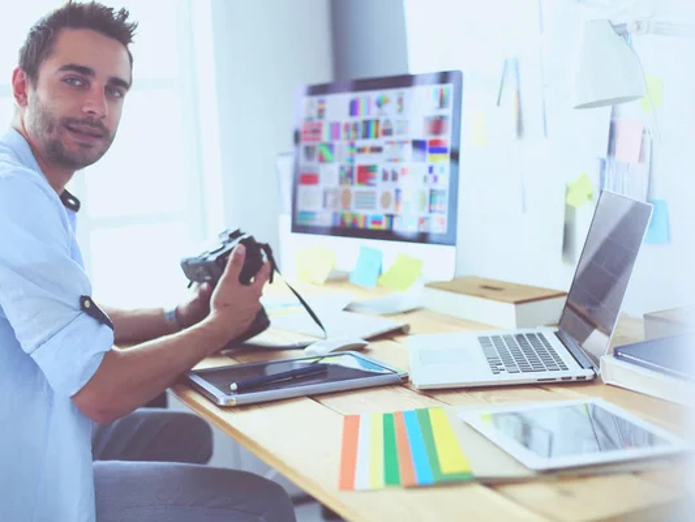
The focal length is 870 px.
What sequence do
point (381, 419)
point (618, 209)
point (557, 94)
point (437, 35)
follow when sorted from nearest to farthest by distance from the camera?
point (381, 419)
point (618, 209)
point (557, 94)
point (437, 35)

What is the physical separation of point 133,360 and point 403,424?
45 cm

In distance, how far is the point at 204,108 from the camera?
269 cm

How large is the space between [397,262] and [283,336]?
31 cm

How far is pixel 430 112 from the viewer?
1.78 meters

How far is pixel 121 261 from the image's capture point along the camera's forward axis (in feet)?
8.93

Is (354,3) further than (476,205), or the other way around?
(354,3)

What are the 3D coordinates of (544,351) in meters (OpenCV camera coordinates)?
(0.32, 0.15, 1.40)

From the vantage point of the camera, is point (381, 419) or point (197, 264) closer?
point (381, 419)

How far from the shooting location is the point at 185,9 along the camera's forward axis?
2679 millimetres

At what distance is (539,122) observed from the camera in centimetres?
192

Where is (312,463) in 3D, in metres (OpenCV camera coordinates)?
(-0.04, 0.23, 1.00)

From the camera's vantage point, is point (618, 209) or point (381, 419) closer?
point (381, 419)

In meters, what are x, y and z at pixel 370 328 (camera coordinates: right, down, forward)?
(0.05, 0.13, 1.67)

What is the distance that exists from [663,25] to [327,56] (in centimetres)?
155

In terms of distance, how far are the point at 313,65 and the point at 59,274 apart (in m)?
1.67

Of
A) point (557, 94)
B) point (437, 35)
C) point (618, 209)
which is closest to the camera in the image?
point (618, 209)

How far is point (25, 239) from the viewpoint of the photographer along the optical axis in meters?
1.20

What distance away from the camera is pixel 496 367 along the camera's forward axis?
4.36 ft

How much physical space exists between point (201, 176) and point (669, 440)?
202 cm

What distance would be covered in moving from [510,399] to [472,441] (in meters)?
0.21

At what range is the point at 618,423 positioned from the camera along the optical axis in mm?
1035

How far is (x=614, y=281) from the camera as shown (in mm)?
1369
